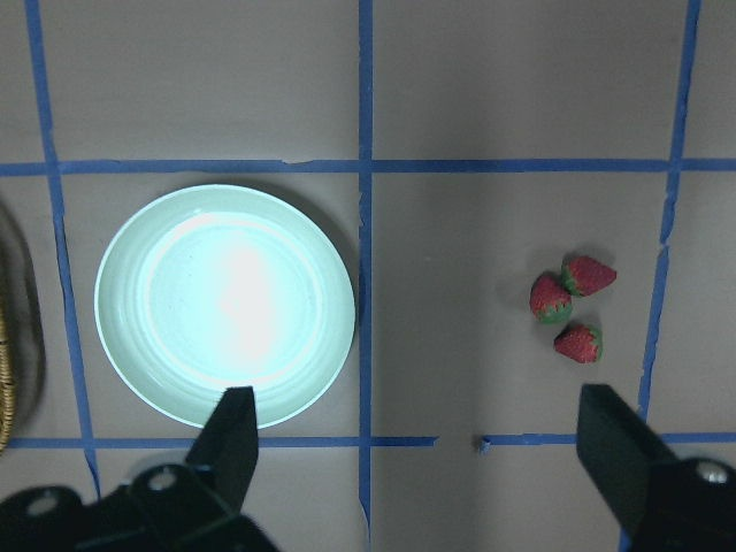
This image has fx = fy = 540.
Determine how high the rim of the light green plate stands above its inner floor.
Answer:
13 millimeters
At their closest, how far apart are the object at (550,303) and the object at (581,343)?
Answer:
20 millimeters
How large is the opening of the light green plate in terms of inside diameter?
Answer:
187 millimeters
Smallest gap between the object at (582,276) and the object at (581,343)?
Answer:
30 millimeters
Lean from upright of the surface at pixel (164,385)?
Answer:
72 deg
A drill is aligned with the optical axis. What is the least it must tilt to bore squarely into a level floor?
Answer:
14 deg
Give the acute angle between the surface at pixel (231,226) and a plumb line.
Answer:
84 deg
